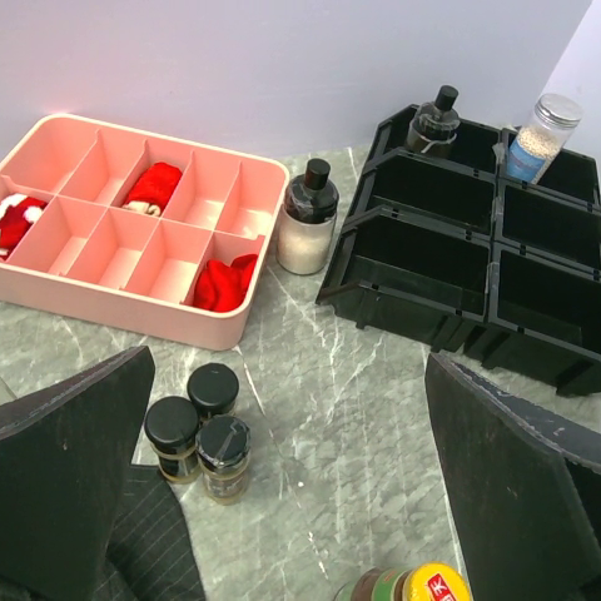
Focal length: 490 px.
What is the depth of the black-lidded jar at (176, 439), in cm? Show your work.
True size ≈ 3.2 cm
Endpoints: (149, 440), (194, 439)
Size in the image = √((194 − 149)² + (440 − 439)²) = 45 px
Distance = focal length × true size / size in the image = 490 × 3.2 / 45 = 34.8 cm
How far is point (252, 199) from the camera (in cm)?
63.2
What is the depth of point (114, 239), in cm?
56.2
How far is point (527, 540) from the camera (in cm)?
7.9
